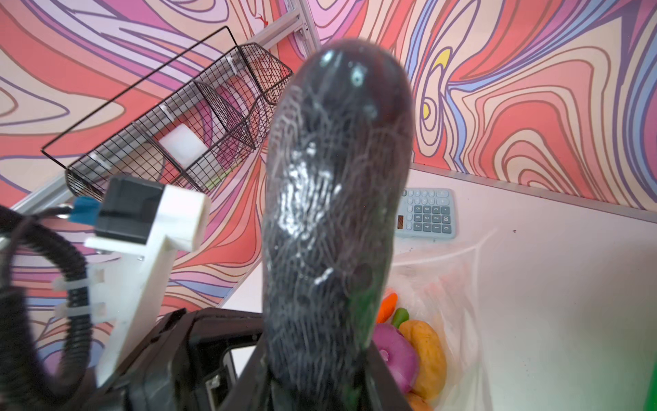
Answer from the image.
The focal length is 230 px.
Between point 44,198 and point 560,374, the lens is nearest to point 560,374.
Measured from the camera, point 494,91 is 16.0 inches away.
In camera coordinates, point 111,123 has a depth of 15.3 inches.
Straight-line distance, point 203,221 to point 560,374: 17.2 inches.
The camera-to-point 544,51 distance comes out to 13.2 inches.
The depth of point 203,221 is 5.1 inches.
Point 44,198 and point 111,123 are 5.7 inches apart.
